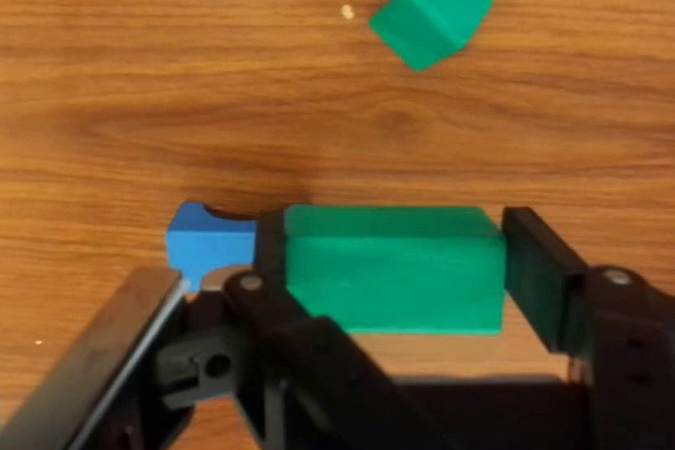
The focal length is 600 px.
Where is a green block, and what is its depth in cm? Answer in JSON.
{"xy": [394, 268], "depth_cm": 16.2}
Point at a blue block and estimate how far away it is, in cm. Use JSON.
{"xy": [208, 241], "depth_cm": 24.4}
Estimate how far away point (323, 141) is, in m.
0.257
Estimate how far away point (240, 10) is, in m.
0.240
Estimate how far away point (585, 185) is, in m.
0.254
